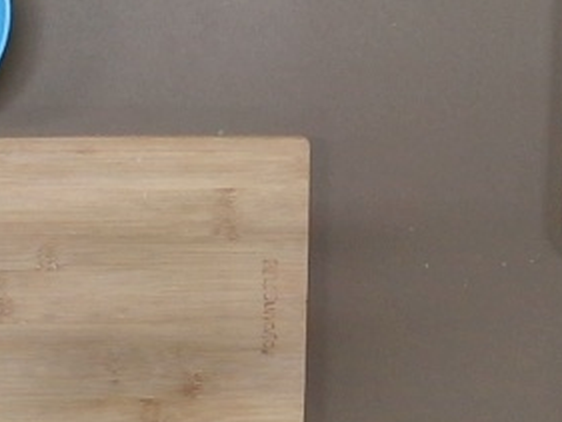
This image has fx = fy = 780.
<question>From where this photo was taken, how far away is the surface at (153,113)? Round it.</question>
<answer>52 cm.</answer>
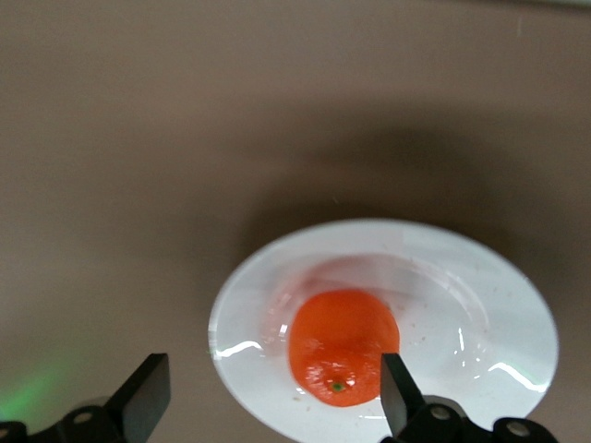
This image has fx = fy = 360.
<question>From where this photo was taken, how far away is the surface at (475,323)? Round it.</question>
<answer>24 cm.</answer>
